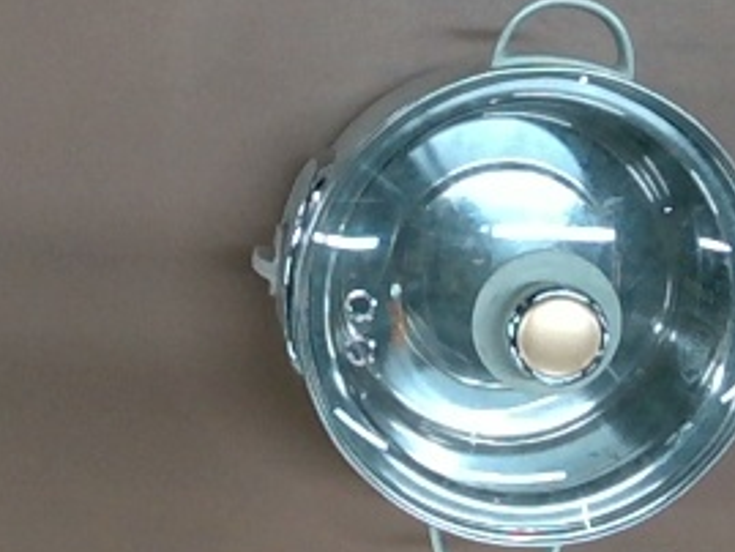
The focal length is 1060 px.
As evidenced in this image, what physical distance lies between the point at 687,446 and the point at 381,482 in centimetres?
16.5

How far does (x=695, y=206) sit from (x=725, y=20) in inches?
5.57

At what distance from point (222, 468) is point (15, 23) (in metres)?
0.300

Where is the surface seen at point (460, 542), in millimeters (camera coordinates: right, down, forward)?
(59, 168, 683)

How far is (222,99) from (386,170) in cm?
11.6

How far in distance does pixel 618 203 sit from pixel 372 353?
0.183 meters

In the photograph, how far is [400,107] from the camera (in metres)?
0.551

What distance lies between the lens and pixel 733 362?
563 mm

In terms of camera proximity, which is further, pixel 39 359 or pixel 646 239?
pixel 39 359

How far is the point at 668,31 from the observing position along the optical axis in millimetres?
632

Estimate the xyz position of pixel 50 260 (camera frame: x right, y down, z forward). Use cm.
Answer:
(-19.2, -1.0, 64.6)

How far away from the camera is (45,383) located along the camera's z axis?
0.659 m

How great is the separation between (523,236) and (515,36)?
12.1 centimetres

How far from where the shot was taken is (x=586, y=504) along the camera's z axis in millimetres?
574

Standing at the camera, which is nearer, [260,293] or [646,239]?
[646,239]

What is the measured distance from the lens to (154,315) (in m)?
0.654

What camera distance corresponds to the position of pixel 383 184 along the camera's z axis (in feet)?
1.968

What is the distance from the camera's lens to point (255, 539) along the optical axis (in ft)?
2.235

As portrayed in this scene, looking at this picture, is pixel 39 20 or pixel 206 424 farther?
pixel 206 424

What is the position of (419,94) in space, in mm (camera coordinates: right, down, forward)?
(27, -95, 545)

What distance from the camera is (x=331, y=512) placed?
680 millimetres
